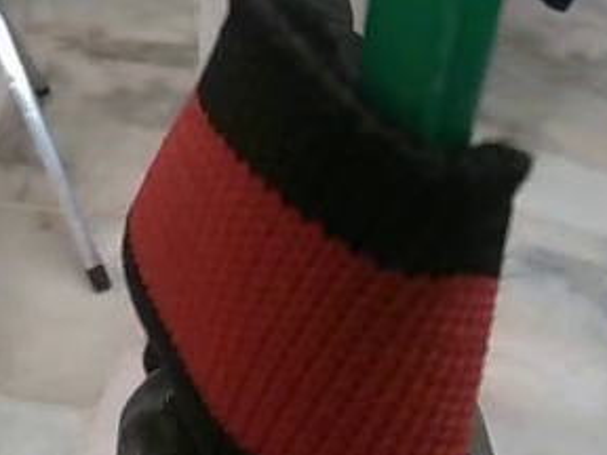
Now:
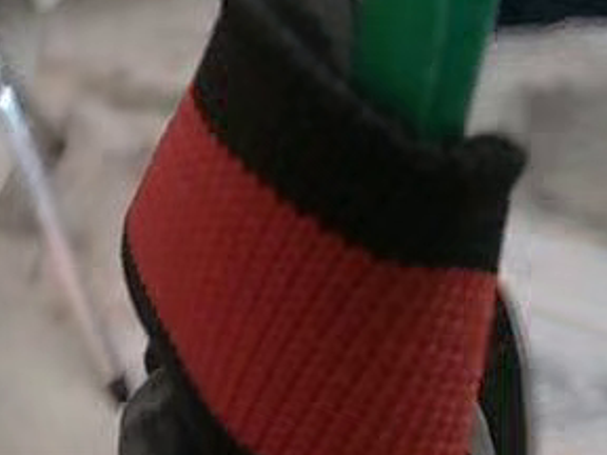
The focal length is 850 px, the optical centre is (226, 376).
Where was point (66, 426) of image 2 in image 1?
[52, 308]
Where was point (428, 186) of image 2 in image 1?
on the gripper
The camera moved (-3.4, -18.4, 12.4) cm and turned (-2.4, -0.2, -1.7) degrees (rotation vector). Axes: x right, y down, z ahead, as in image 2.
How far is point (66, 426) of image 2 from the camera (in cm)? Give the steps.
In image 1: (52, 308)
Lens distortion: small
Without the rotation = (52, 308) rotated by (2.4, 0.2, 1.7) degrees = (57, 267)
Shift in y = 267 - 426 = -159 px
Pixels from centre = 267 - 376 = -109 px
Depth = (focal length · move down - pixels from centre · move ahead) / shift = (850 · (-18.4) - (-109) · 12.4) / (-159) = (-15640 - (-1351.6)) / (-159) = -14288.4 / (-159) = 89.9 cm
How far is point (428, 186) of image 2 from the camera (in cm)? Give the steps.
In image 1: it moves with the camera, so can't triangulate
Depth ≈ 6.6 cm
